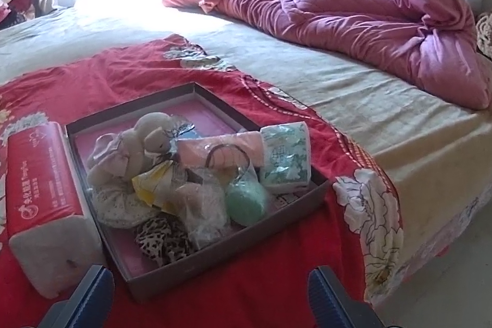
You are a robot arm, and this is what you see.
If the robot turned its wrist camera as little as possible so that the red tissue package at x=46, y=188 ended up dead centre, would it turn left or right? -> left
Poking the red tissue package at x=46, y=188 so it moves away from the image's vertical centre line: left or right side? -> right
In a copy of this image mirrored top-to-bottom, is the beige plush toy at x=137, y=152 to the left or right of the tissue pack at x=285, y=154? -> left
If this shot were displayed mirrored, like a selfie preview, is the beige plush toy at x=137, y=152 on the left or right of the pink roll at x=225, y=146? -> right
